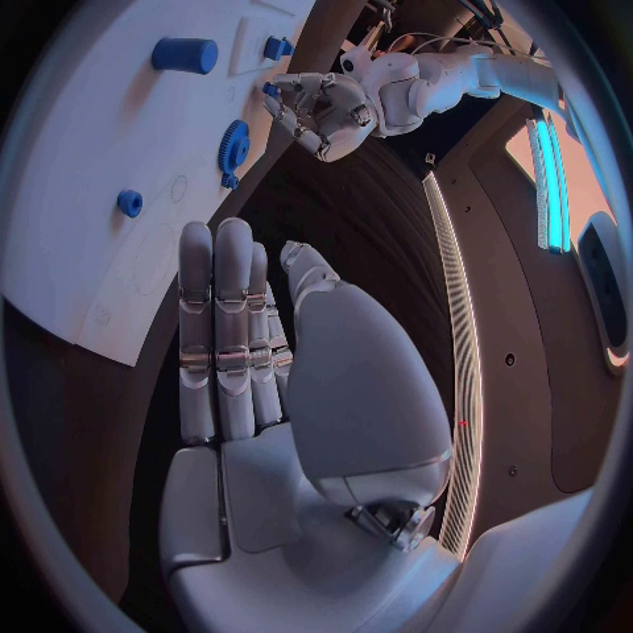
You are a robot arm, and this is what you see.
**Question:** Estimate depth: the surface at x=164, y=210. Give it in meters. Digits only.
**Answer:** 0.125

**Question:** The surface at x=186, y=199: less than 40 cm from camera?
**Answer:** yes

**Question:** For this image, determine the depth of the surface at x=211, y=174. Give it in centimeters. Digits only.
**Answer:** 18.1

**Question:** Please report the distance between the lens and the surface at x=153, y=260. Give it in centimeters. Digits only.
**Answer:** 13.6

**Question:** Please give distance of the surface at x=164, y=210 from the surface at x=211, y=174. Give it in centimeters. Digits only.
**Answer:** 8.7

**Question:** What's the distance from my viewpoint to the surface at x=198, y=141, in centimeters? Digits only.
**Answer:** 12.3

